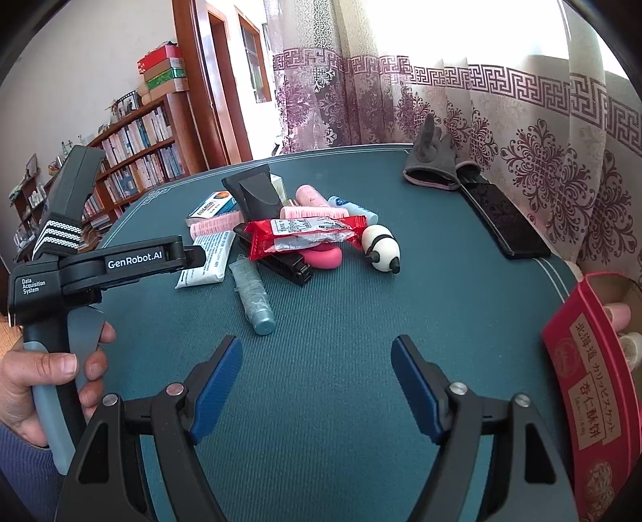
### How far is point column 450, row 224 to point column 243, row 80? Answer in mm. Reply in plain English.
Estimated: 2856 millimetres.

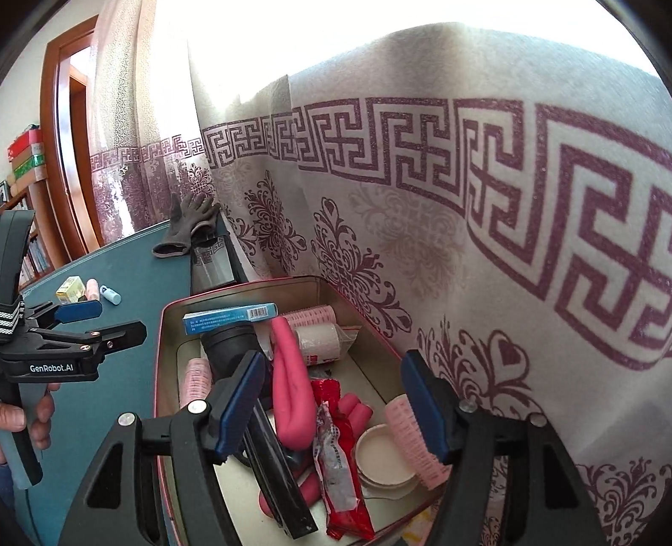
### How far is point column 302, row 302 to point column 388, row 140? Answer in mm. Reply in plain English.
Estimated: 215 millimetres.

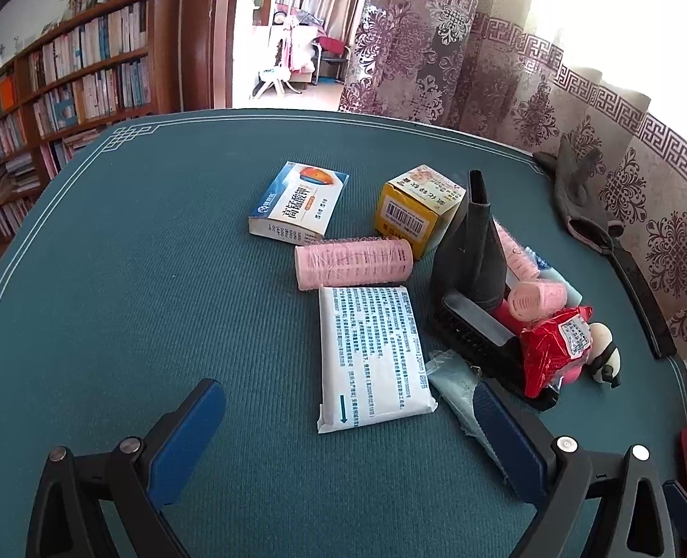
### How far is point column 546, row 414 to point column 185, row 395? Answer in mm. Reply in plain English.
Estimated: 216 millimetres.

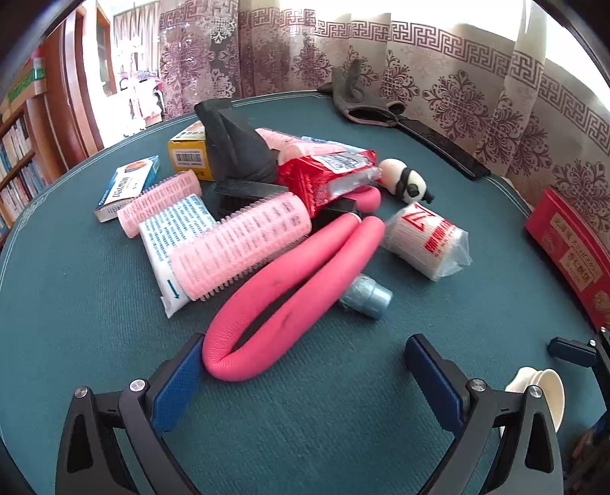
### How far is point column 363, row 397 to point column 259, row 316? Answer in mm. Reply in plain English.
Estimated: 67 millimetres.

